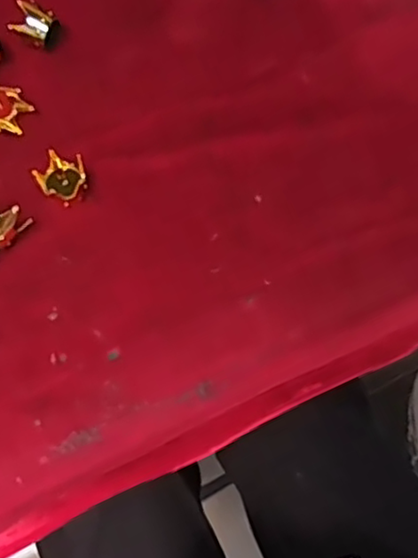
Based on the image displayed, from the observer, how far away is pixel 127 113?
421mm

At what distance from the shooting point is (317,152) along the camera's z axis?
16.20 inches

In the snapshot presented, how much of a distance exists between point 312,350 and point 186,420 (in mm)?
80

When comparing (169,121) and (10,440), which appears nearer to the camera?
(10,440)

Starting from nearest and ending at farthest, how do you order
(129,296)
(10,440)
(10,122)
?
(10,440), (129,296), (10,122)

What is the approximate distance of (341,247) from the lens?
38.5 cm

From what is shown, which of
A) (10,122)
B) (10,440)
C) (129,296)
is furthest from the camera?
(10,122)

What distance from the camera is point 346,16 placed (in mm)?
454

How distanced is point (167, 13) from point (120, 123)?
9.0cm

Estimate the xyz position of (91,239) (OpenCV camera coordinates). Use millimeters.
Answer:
(-69, -23, 383)

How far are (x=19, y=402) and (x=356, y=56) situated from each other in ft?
1.024

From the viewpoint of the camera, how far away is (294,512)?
16.51 inches

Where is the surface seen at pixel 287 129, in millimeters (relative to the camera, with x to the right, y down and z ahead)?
(51, -95, 417)

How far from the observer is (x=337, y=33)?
0.449 m

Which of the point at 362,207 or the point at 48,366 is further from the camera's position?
the point at 362,207

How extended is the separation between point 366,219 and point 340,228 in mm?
17

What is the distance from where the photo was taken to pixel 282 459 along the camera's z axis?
413 millimetres

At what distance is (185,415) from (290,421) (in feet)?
0.320

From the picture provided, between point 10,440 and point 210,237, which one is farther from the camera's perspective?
point 210,237

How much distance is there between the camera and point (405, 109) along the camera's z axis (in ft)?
1.396

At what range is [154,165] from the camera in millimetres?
405

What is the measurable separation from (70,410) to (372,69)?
11.67 inches

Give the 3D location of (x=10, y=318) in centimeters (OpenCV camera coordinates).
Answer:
(-11.1, 2.2, 36.0)
